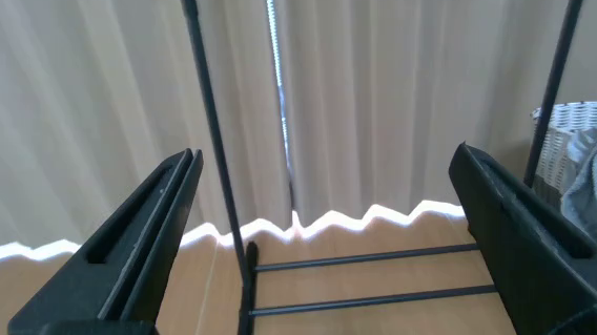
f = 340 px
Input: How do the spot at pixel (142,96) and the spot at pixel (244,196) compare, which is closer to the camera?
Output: The spot at pixel (142,96).
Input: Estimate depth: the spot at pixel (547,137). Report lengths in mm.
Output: Roughly 775 mm.
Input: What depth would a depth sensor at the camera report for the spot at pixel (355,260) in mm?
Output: Roughly 1059 mm.
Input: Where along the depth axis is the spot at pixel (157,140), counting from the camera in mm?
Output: Roughly 1038 mm.
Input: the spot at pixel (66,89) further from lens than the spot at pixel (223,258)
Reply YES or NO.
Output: NO.
